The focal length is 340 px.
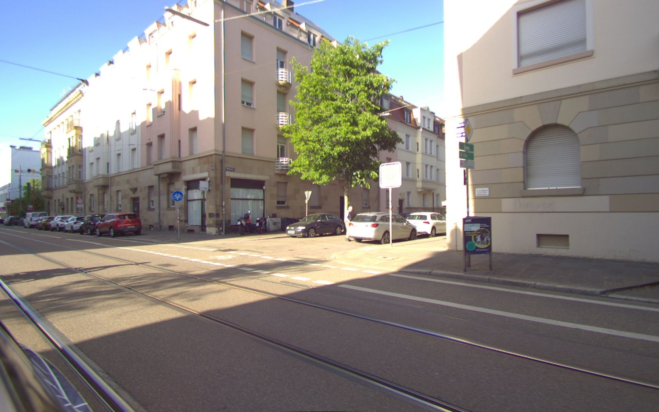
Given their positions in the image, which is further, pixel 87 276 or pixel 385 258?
pixel 385 258

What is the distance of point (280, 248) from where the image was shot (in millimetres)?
14067

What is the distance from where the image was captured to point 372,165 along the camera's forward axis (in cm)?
2314

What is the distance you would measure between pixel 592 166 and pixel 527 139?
1.86 meters

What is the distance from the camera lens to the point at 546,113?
9983 mm

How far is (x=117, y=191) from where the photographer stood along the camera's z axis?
3384cm

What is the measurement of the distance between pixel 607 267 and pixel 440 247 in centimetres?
506

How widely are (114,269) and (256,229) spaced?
49.4 feet

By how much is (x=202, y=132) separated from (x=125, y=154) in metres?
14.4

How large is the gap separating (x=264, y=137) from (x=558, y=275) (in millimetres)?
20790

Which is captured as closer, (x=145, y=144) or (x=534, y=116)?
(x=534, y=116)

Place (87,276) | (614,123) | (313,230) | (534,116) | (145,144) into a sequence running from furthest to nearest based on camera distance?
(145,144)
(313,230)
(534,116)
(614,123)
(87,276)

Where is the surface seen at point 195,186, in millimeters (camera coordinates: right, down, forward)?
(-8973, -1221, 23782)

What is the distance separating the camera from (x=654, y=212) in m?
8.46

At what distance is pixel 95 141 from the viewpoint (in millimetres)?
36152

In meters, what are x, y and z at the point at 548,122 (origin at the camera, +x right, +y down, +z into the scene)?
(6.61, -2.35, 10.10)

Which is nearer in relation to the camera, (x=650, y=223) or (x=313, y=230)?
(x=650, y=223)

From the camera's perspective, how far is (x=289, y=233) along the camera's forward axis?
20309mm

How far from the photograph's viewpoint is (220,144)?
2204 centimetres

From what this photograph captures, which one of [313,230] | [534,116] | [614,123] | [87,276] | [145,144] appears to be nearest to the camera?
[87,276]

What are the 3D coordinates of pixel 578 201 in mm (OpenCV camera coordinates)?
(7009, -103, 9448)

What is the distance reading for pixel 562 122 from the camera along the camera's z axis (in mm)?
9813

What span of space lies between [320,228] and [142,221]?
1770 cm
